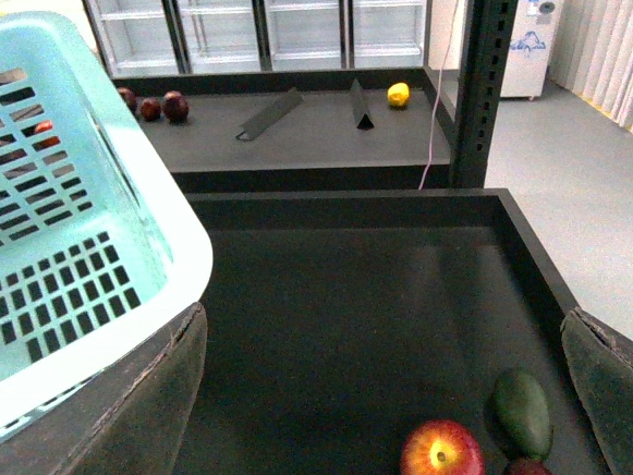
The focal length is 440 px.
Looking at the image, how far left or right of the fingertips is the green avocado-like fruit @ (523, 413)?
Options: 18 cm left | 18 cm right
Answer:
18 cm right
Q: in the end effector's frame, how should the end effector translate to align with the red apple @ (441, 453)?
Options: 8 cm right / 32 cm up | 8 cm left / 32 cm down | 8 cm right / 32 cm down | 8 cm left / 32 cm up
Answer:
8 cm right / 32 cm down
How far forward, along the gripper's axis, is the green avocado-like fruit @ (523, 413) from the tips of the jaws?
Options: 37 cm | 22 cm
Answer:
22 cm
How deep is the red apple @ (441, 453) relative to the fingertips, in the gripper's pointing direction?
Options: 34 cm | 16 cm | 8 cm
Answer:
16 cm
